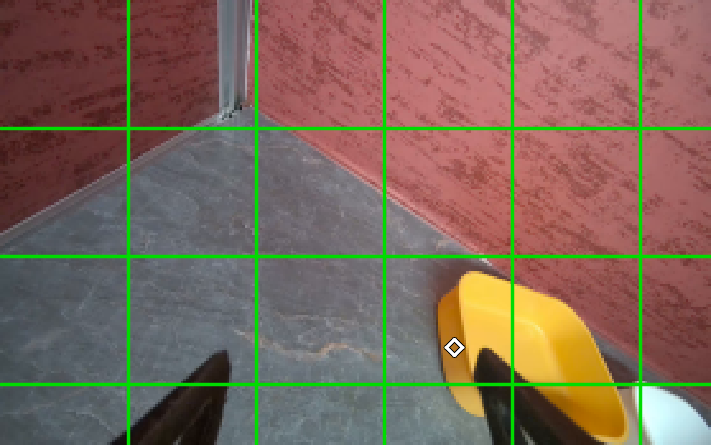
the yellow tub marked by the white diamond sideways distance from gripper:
126 millimetres right
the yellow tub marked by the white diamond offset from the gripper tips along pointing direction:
146 millimetres
